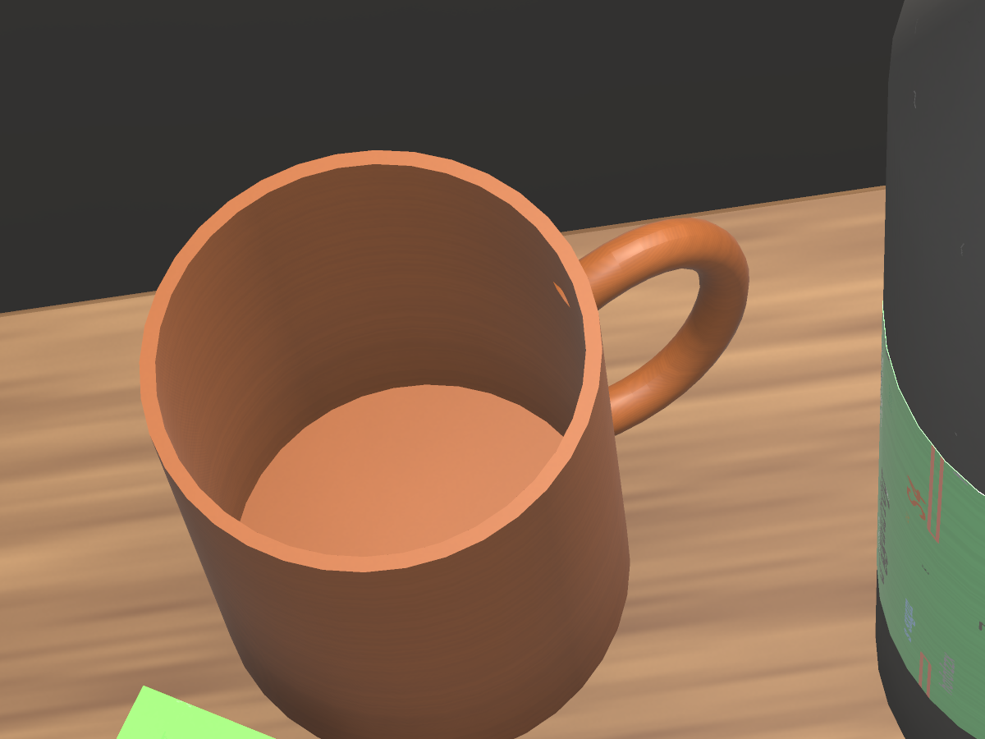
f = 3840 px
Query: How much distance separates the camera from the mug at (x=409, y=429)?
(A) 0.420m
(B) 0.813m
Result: B
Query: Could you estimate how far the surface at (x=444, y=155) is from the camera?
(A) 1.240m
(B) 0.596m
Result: A
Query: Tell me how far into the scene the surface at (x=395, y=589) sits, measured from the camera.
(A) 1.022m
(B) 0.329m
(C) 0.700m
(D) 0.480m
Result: C
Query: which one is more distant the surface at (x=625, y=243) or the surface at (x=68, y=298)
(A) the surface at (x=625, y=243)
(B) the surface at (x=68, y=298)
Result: B
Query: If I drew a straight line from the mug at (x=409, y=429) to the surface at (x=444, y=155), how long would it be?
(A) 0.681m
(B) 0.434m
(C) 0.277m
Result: B
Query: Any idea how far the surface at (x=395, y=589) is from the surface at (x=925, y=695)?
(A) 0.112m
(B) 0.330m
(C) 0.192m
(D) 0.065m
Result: A
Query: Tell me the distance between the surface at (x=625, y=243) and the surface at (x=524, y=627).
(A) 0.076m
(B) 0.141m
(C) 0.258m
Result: A
